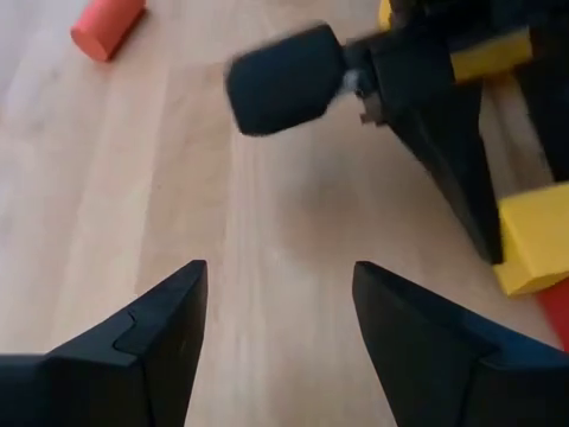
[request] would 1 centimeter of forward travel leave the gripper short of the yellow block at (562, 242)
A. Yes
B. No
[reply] A
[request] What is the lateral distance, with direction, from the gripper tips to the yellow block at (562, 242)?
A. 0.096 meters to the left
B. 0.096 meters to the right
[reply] B
